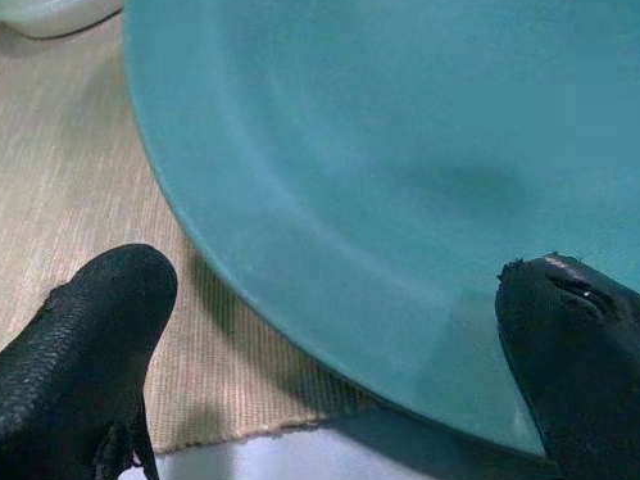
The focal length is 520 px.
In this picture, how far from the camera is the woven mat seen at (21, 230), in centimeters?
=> ~17.4 cm.
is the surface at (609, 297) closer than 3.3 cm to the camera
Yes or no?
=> No.
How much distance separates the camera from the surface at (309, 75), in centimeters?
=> ~14.4 cm.
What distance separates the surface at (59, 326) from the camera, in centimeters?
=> ~6.9 cm.
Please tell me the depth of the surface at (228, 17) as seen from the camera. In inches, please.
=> ~5.9 in.
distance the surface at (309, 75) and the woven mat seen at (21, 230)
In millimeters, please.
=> ~113 mm.
